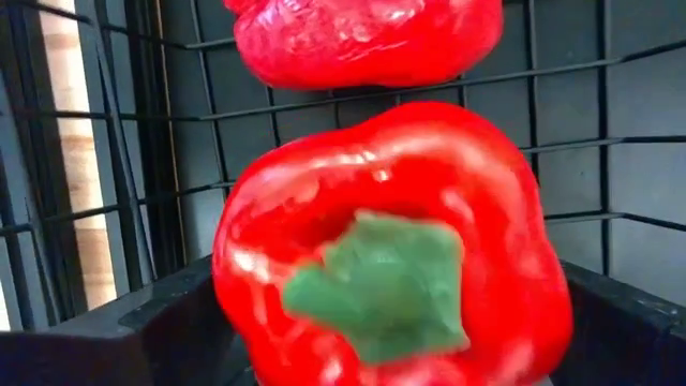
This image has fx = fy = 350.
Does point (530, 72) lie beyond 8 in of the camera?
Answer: No.
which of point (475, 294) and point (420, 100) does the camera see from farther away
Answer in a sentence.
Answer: For point (475, 294) versus point (420, 100), the deeper object is point (420, 100).
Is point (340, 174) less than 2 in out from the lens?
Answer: No.
